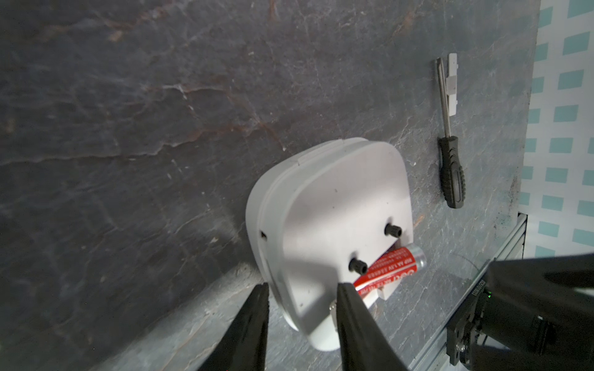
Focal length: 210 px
How much greater is the camera distance to the slim black-handled screwdriver at 450,151 than to pixel 271,70? Answer: 10.2cm.
distance camera the small white flat strip at 452,83 Answer: 21.7cm.
Checking: how far is pixel 184,283 from my camera right now? Answer: 9.7cm.
What's the depth of the small white rounded-square alarm at 337,198 in this frame? Answer: 10.9cm.
Who's farther from the camera here, pixel 383,209 or pixel 468,246? Answer: Pixel 468,246.
How far away from the viewer does pixel 150,27 sit? Answer: 8.0cm.
Estimate the real-world distance between the slim black-handled screwdriver at 450,151 and the small white flat strip at 452,83. Answer: 6.8cm.
depth of pixel 170,47 Answer: 8.4cm.
